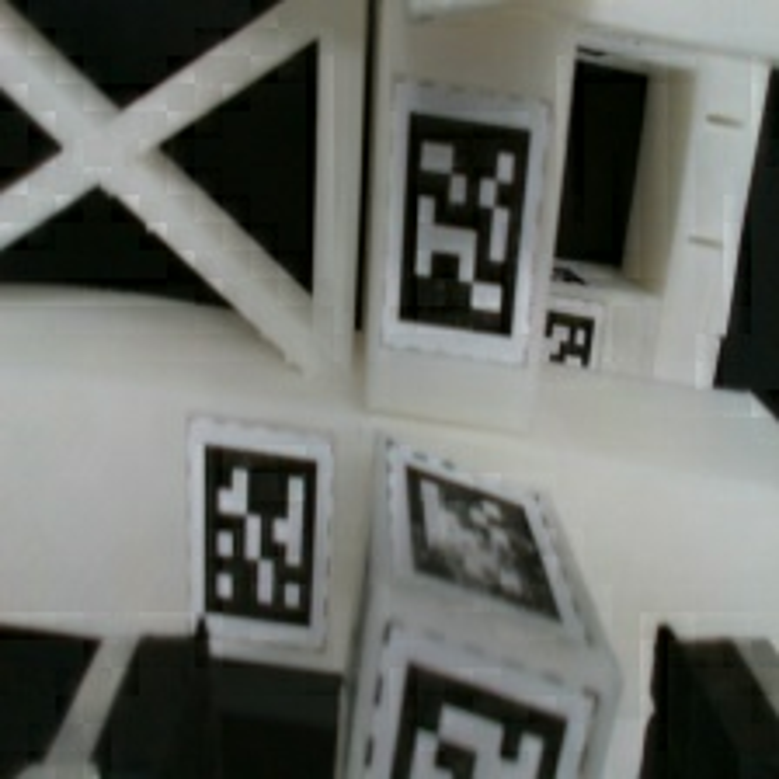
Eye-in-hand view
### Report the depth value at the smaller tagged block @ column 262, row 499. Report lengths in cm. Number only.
10.1

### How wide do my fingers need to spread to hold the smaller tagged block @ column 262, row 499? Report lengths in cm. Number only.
2.5

